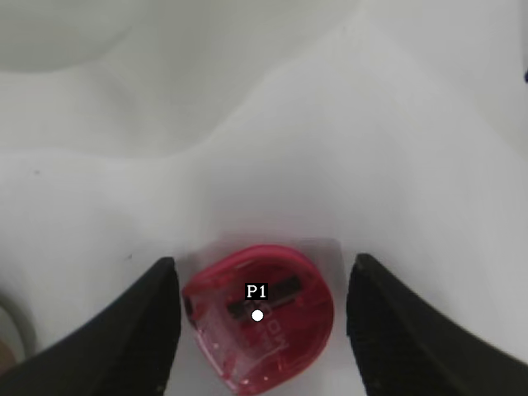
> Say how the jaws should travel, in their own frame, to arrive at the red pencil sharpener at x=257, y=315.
Left by 0.1 centimeters, then down by 0.8 centimeters, then back by 1.2 centimeters.
